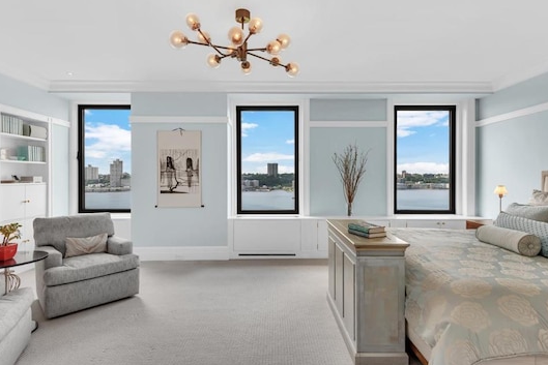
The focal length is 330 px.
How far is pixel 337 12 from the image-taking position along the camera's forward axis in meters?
2.82

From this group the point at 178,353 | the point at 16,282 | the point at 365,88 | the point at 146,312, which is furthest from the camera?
the point at 365,88

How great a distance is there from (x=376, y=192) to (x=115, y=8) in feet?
14.3

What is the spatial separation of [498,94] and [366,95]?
1913mm

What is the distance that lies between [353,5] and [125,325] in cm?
337

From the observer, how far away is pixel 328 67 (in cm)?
430

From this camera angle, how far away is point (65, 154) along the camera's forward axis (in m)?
5.57

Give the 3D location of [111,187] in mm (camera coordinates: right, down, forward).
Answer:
(-2836, 86, 5846)

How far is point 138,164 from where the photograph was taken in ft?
16.9

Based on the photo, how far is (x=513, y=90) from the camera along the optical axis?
4568 mm

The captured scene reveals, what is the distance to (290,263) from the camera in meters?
5.03

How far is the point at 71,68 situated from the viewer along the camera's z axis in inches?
171

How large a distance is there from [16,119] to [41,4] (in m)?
2.50

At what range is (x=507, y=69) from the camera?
14.2ft

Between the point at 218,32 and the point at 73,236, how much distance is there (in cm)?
274

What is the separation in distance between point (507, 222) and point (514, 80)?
2623mm

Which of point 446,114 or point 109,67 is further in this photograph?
point 446,114

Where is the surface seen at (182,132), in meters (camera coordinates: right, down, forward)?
(-1.40, -0.77, 5.14)

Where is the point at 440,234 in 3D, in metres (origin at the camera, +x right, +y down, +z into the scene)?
(1.61, 0.50, 3.22)

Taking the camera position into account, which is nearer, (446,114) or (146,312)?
(146,312)

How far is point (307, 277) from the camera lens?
433 centimetres

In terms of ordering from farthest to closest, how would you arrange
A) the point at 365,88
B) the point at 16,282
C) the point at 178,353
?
the point at 365,88, the point at 16,282, the point at 178,353

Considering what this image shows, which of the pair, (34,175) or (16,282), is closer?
(16,282)
